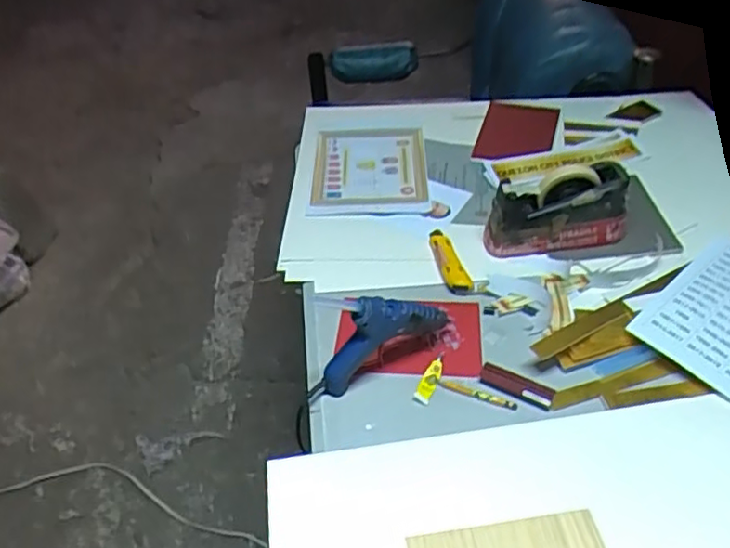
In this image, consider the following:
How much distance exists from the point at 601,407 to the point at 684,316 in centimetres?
18.7

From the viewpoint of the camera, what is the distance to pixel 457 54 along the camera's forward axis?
2342 mm

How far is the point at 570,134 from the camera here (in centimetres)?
127.9

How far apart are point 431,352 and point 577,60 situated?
36.68 inches

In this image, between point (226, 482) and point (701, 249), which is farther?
point (226, 482)

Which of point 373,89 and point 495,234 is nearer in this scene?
point 495,234

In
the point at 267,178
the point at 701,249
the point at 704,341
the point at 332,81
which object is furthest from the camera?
the point at 267,178

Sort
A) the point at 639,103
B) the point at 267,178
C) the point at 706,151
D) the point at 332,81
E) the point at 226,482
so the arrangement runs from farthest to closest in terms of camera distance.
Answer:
the point at 267,178
the point at 332,81
the point at 226,482
the point at 639,103
the point at 706,151

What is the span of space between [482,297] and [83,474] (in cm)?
114.3

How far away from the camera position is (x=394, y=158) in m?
1.222

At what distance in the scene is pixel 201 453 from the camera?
1.590m

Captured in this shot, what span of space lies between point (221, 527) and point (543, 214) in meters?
1.011

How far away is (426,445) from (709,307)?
439mm

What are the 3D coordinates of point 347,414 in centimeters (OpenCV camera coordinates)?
(-2.1, 17.4, 79.8)

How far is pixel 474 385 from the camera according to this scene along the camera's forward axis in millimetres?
818

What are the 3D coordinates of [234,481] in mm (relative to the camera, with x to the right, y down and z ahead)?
(-315, 501, 1556)

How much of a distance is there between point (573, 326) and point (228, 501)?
3.250 feet

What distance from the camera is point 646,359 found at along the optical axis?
83.3cm

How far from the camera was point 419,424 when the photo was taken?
0.785 m

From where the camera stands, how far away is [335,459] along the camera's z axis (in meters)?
0.736

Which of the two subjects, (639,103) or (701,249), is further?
(639,103)

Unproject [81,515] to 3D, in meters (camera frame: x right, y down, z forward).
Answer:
(-0.653, 0.557, 1.483)

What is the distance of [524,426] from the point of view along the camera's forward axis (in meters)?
0.765
